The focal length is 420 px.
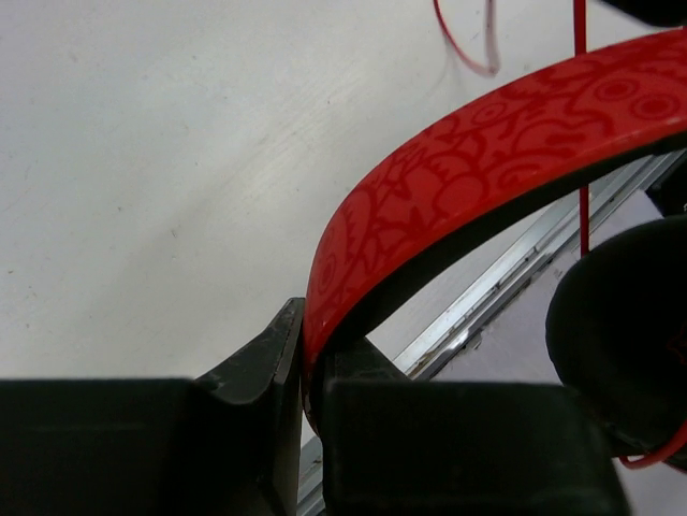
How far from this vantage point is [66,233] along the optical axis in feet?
1.065

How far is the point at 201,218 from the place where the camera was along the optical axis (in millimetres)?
337

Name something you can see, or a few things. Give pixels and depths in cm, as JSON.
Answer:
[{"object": "patterned red headband", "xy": [483, 151], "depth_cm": 8.2}]

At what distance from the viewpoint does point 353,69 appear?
1.133 feet

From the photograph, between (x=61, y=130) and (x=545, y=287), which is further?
(x=545, y=287)

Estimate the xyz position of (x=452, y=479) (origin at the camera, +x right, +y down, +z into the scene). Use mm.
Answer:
(8, 15, 29)

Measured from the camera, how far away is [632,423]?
0.482 ft

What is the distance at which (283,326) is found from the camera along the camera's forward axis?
11.3 cm

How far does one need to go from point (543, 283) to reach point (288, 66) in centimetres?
29.0

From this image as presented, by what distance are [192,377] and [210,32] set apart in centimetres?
27.6

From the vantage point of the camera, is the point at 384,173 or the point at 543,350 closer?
the point at 384,173

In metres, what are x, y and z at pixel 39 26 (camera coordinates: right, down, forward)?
(-0.222, -0.177, 0.313)

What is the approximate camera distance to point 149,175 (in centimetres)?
33.0

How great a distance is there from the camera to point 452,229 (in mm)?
79

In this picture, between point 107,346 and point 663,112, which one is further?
point 107,346

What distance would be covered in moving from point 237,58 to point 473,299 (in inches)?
11.10

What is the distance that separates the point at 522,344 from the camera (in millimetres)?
379

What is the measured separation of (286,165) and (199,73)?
9.8 cm
